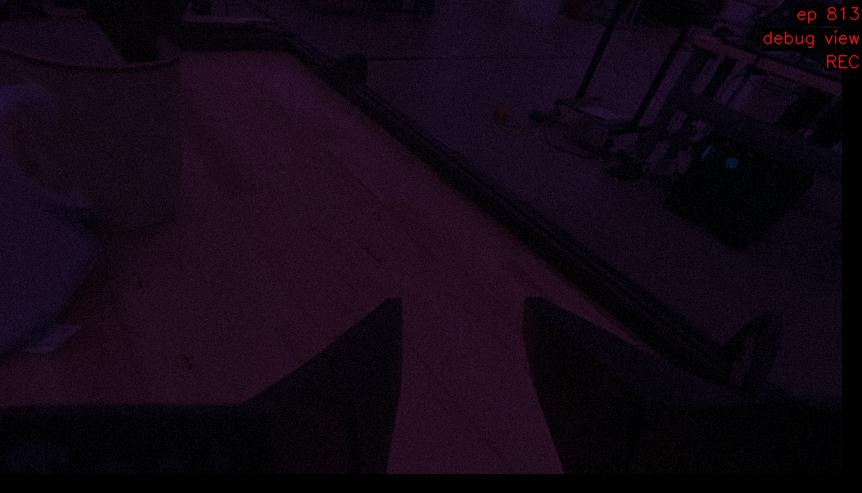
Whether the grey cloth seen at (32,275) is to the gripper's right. No
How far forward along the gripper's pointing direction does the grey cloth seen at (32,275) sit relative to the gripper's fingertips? 140 mm
